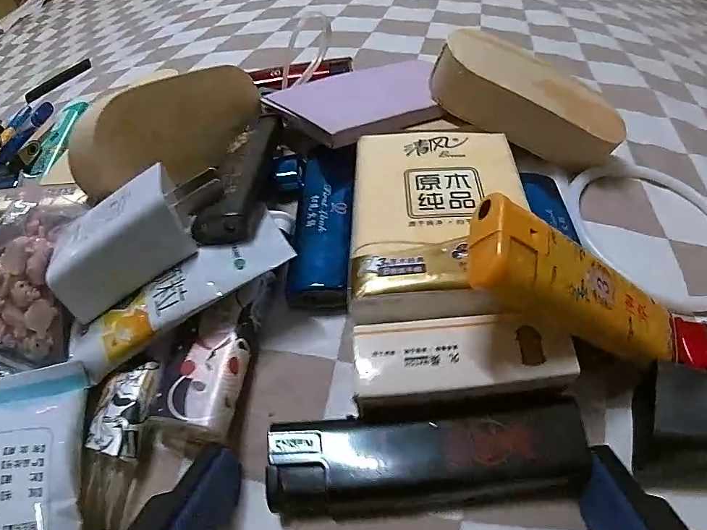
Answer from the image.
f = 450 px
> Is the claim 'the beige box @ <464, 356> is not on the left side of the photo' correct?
Yes
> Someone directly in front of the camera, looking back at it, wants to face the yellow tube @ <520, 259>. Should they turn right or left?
Left
